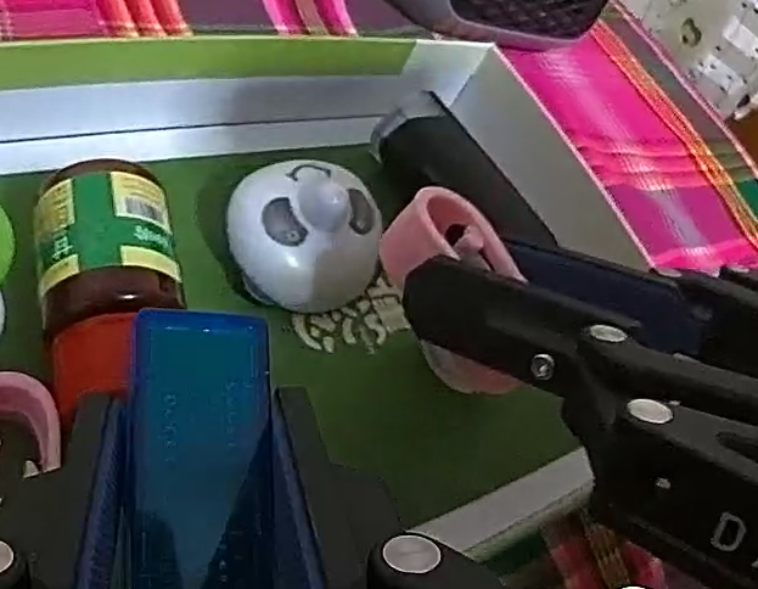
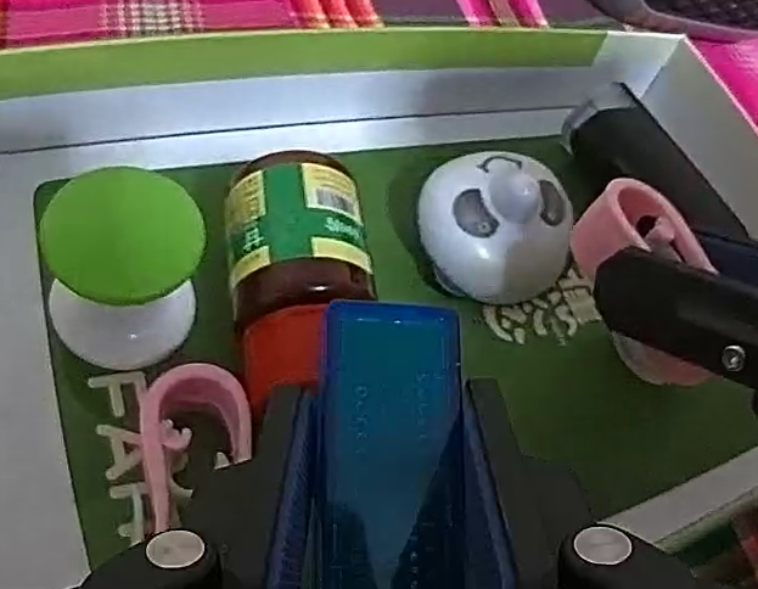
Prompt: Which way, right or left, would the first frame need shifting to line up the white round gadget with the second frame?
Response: right

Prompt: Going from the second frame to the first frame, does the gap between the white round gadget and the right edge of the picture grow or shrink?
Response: grow

